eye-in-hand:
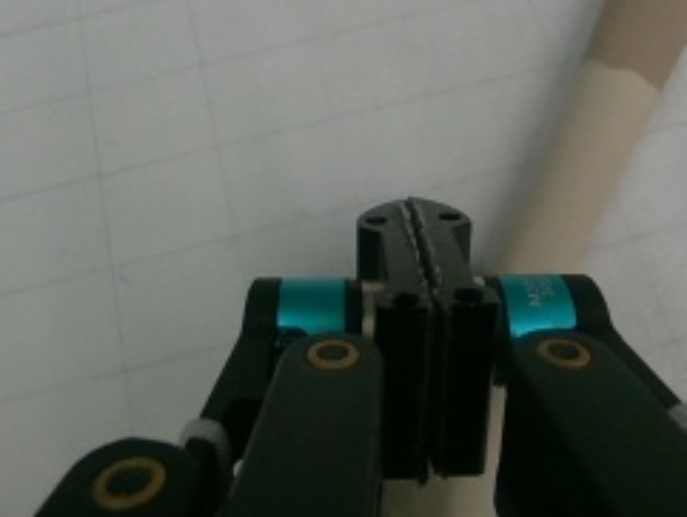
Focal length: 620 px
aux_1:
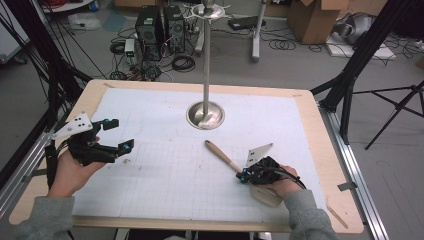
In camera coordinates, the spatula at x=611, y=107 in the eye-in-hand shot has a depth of 119 millimeters.
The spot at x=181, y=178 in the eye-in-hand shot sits 122 millimeters from the camera.
